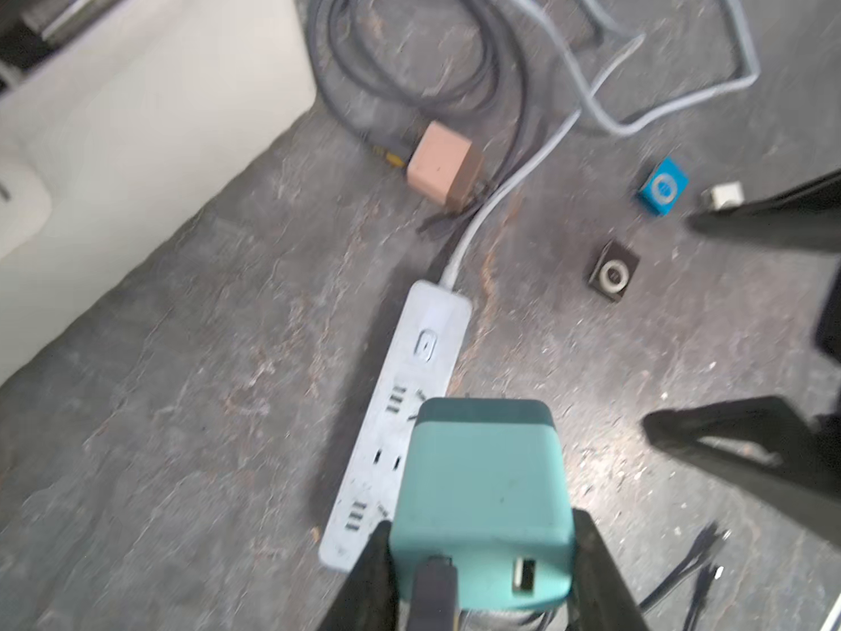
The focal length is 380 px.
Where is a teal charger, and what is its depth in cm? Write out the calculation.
Position in the image: (481, 502)
Endpoints: (397, 502), (570, 506)
Size in pixels = √((570 − 397)² + (506 − 502)²) = 173 px
Real size ≈ 3.8 cm
Distance = focal length × real size / size in pixels = 380 × 3.8 / 173 = 8.3 cm
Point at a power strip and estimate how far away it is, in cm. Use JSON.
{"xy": [424, 348], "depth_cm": 24.9}
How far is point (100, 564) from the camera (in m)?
0.230
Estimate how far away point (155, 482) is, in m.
0.239
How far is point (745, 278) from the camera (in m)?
0.341
